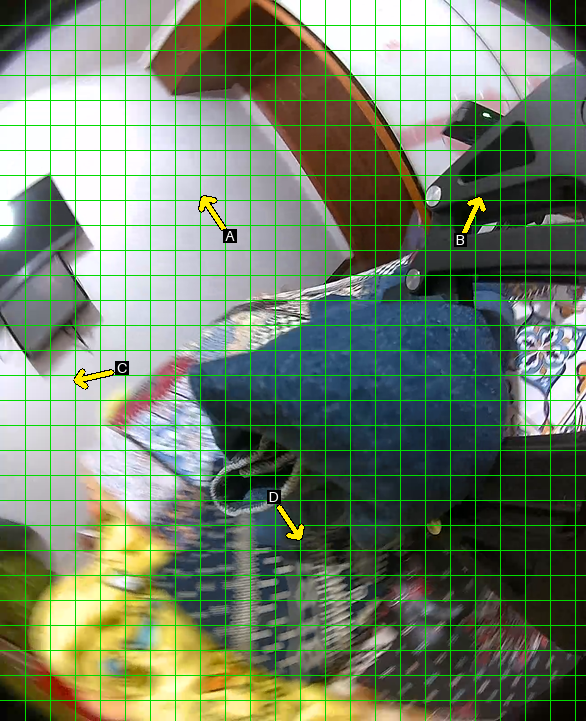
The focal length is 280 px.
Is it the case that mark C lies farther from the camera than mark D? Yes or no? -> yes
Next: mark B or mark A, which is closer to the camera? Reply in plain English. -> Closer: mark B
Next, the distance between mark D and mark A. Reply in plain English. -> It comes to 6 feet.
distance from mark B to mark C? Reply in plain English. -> ~5 feet
